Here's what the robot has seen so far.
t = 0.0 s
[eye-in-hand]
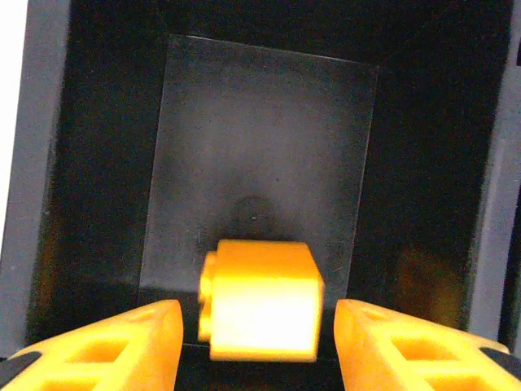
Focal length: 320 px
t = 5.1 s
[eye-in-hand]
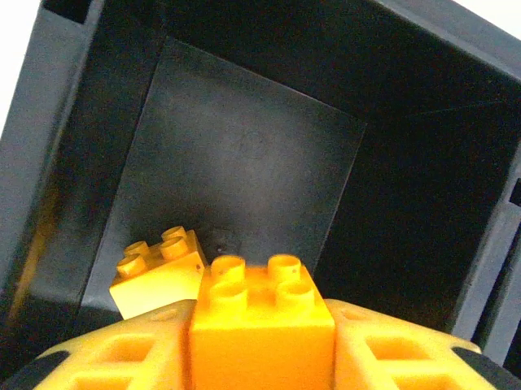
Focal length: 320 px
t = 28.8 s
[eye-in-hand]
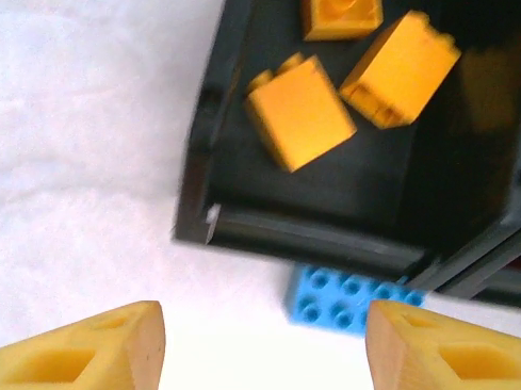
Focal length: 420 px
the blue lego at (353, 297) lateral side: Right.
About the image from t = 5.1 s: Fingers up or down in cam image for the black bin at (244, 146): Up.
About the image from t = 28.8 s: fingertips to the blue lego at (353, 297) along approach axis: 8 centimetres.
